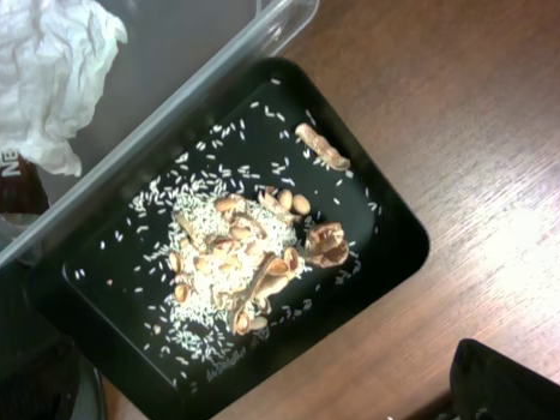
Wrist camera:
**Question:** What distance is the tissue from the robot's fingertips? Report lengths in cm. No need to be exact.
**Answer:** about 25 cm

